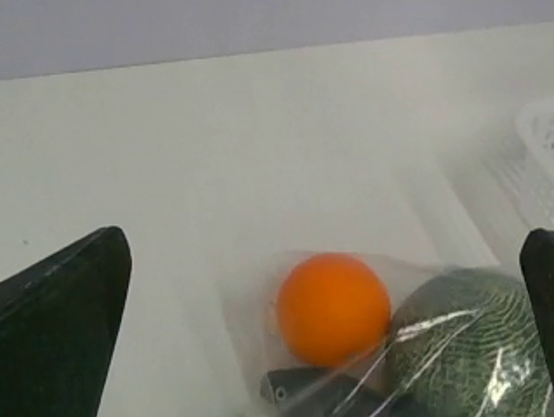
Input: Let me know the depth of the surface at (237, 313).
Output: I'd say 51.7 cm.
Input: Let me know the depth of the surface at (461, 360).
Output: I'd say 40.2 cm.
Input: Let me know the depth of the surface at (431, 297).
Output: I'd say 43.1 cm.
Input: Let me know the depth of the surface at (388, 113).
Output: I'd say 67.4 cm.
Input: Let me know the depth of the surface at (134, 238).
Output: I'd say 54.8 cm.
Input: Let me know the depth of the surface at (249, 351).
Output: I'd say 49.9 cm.
